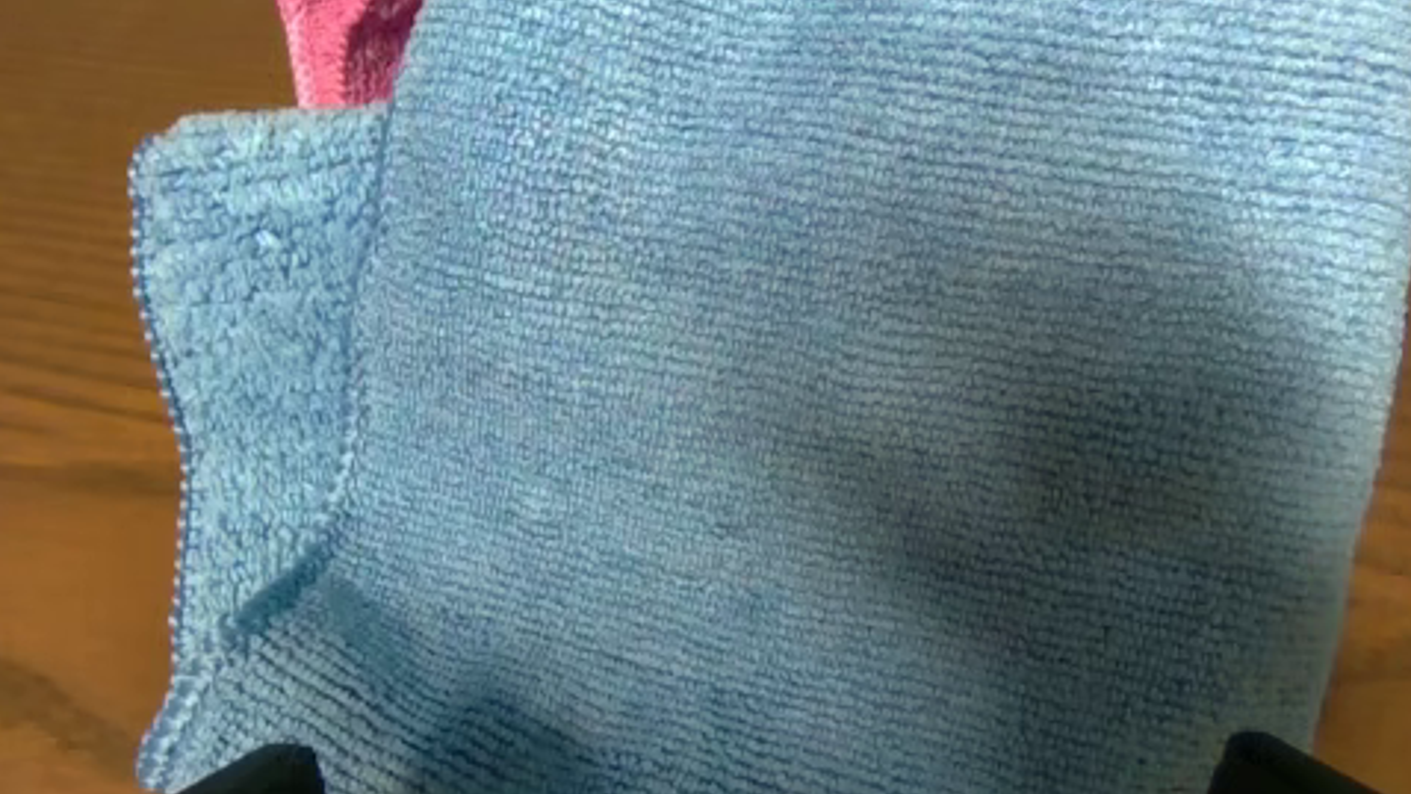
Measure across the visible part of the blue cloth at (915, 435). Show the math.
Real size ≈ 16.5 cm
Edges: (172, 397), (1374, 460)
Size in the image = √((1374 - 172)² + (460 - 397)²) = 1204 px
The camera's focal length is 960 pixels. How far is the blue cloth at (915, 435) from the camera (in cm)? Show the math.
Distance from the camera = focal length · real size / size in the image = 960 · 16.5 / 1204 = 13.2 cm
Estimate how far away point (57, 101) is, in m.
0.267
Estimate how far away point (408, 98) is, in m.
0.127
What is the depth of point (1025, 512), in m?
0.124
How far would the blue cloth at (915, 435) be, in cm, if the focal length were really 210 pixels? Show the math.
Distance from the camera = focal length · real size / size in the image = 210 · 16.5 / 1204 = 2.9 cm
